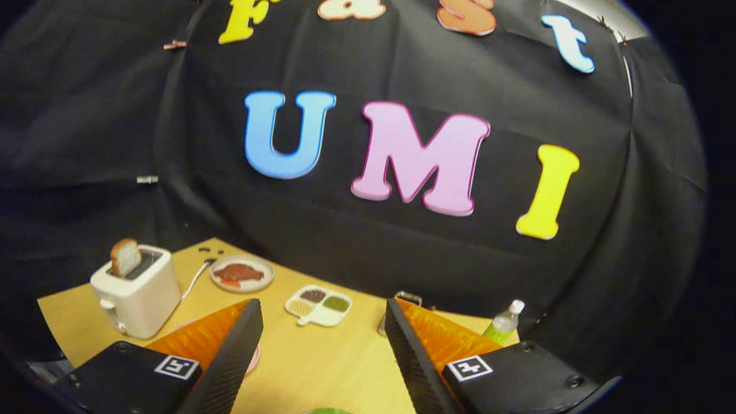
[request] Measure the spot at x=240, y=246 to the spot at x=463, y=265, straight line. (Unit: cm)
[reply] Around 79.9 centimeters
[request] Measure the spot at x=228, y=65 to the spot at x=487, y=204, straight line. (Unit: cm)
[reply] Around 102.7 centimeters
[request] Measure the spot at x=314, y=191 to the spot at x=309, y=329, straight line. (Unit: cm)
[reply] Around 45.1 centimeters
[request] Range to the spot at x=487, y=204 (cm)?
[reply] Around 66.2 centimeters
